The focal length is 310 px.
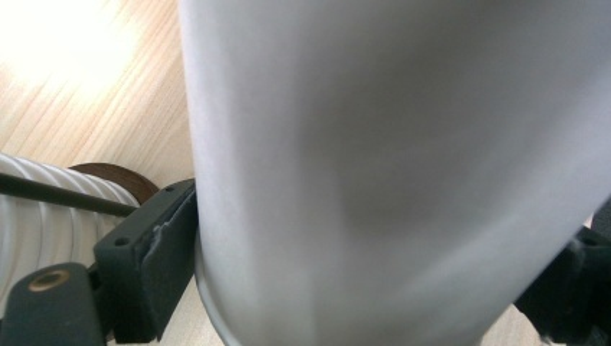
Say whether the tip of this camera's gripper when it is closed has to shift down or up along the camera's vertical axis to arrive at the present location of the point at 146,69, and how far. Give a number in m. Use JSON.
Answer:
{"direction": "up", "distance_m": 0.083}

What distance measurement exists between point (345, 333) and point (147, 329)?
0.138 ft

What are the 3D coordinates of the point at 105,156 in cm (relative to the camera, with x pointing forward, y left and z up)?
(21.1, 13.6, 1.2)

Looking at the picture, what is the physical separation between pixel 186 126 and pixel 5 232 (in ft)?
0.42

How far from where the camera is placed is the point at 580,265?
5.9 centimetres

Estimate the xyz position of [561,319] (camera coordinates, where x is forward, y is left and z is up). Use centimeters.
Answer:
(6.5, -5.3, -3.0)

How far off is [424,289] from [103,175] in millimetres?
201

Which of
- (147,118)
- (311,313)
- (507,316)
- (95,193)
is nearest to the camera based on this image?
(311,313)

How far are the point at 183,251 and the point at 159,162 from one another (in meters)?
0.15

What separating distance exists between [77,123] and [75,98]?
1.9 centimetres

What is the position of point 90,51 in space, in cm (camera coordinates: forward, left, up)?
(23.2, 16.2, 9.1)

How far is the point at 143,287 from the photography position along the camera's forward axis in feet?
0.20

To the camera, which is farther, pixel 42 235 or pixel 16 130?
pixel 16 130

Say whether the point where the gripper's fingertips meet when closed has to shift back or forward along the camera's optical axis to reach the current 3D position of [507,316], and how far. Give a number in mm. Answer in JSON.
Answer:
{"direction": "forward", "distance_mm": 64}

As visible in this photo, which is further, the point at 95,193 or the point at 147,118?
the point at 147,118

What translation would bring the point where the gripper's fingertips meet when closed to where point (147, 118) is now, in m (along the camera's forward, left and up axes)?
(0.103, 0.120, 0.045)

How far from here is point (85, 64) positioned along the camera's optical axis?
0.753ft

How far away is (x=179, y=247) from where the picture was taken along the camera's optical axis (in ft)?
0.25

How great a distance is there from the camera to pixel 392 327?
0.213 ft

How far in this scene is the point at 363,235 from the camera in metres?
0.06

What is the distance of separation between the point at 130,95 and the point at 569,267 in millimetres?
250

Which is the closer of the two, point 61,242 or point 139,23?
point 61,242

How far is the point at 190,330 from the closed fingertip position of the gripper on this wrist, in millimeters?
135

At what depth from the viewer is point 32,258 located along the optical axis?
10.6 centimetres

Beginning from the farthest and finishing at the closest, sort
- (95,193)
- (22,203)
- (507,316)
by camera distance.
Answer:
(507,316) → (95,193) → (22,203)

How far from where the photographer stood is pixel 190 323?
185 mm

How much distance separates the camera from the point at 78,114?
0.22 metres
